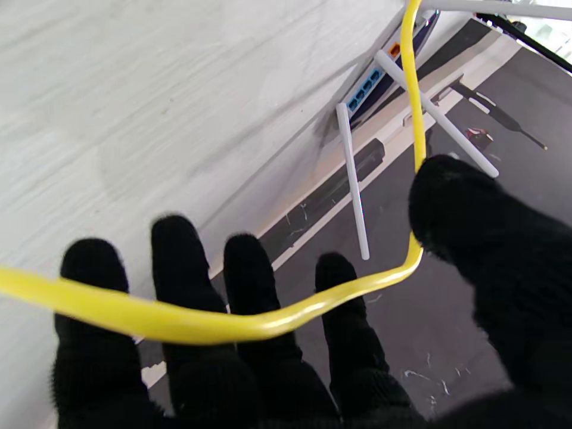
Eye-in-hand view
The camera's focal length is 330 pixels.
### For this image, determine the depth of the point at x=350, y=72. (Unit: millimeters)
~388 millimeters

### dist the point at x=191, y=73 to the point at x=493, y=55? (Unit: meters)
~0.942 meters

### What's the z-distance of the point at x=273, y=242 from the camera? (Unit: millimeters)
~564 millimeters

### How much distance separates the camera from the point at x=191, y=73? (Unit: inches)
~7.4 inches

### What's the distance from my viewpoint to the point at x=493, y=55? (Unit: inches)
~32.5 inches

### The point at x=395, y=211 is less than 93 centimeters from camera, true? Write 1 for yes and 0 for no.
1

